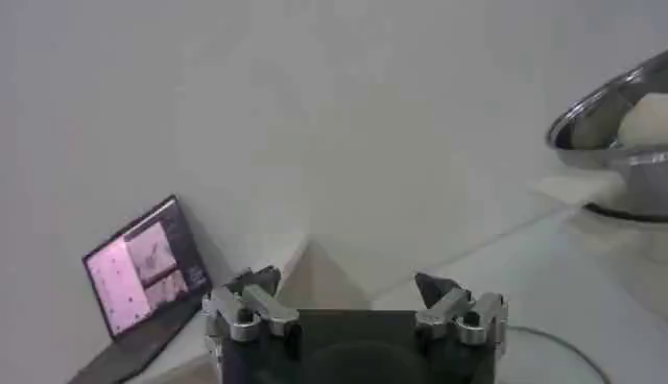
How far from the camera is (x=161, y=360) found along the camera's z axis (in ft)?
1.847

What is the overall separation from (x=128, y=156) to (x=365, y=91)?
58.8cm

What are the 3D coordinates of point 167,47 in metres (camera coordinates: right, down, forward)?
(-0.353, -0.312, 0.735)

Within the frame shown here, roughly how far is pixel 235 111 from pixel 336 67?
23.9 centimetres

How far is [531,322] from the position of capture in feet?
1.546

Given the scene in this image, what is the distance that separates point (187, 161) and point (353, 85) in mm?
422

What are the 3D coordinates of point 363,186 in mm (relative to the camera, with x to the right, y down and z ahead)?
(68, -13, 736)

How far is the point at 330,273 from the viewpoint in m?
0.812

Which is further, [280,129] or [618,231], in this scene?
[280,129]

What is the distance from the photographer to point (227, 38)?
2.315 feet

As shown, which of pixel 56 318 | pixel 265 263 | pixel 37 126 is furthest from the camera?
pixel 56 318

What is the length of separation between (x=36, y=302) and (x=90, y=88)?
0.696m

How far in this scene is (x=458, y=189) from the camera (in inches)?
27.51

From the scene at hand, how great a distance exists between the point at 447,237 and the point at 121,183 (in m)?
0.789

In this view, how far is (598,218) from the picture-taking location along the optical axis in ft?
1.155

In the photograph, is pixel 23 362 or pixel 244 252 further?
pixel 23 362

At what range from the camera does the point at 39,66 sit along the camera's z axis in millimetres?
806

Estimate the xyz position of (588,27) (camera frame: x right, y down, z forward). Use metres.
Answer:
(0.431, -0.277, 0.574)

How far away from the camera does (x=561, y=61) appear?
59.7 centimetres

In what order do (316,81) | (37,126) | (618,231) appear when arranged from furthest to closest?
1. (37,126)
2. (316,81)
3. (618,231)

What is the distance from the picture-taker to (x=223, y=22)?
0.698 meters

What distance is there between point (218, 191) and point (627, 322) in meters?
0.749
